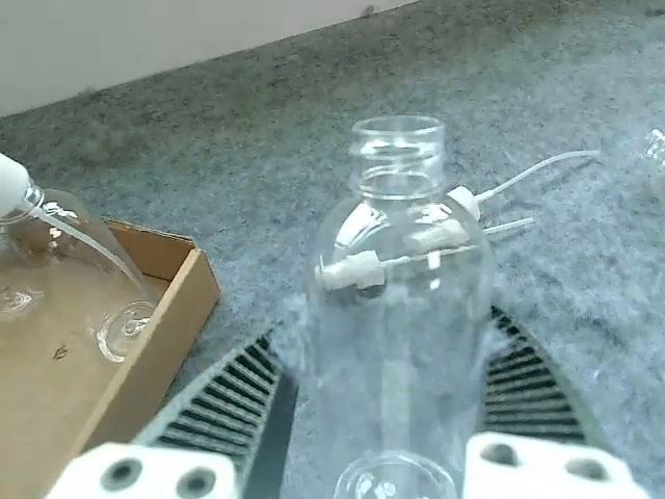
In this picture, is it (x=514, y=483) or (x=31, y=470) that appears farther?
(x=31, y=470)

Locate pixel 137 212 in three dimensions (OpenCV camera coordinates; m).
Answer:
(-0.129, -0.024, 0.312)

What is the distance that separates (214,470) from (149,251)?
198mm

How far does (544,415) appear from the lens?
8.7cm

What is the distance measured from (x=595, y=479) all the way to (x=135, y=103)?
411 millimetres

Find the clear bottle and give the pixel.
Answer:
(400,270)

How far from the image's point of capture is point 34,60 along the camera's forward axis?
37.6cm

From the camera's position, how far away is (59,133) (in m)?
0.376

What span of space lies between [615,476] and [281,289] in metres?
0.207

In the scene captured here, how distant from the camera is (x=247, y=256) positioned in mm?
281

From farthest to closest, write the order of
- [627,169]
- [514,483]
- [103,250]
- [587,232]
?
[627,169] > [587,232] > [103,250] > [514,483]

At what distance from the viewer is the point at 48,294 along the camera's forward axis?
0.894 ft

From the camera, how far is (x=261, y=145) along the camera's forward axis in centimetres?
34.5

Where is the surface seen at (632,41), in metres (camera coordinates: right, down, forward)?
(0.248, -0.172, 0.386)

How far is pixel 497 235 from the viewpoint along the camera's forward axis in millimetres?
275

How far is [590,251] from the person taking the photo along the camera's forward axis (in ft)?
0.863

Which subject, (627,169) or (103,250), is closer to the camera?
(103,250)

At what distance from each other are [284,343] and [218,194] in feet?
0.719
